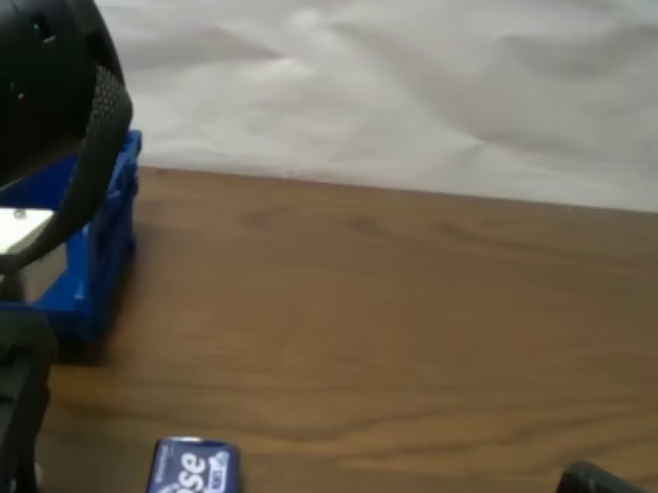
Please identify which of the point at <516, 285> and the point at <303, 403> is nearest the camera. the point at <303, 403>
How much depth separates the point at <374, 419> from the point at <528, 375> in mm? 56 millimeters
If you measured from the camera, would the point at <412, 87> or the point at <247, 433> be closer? the point at <247, 433>
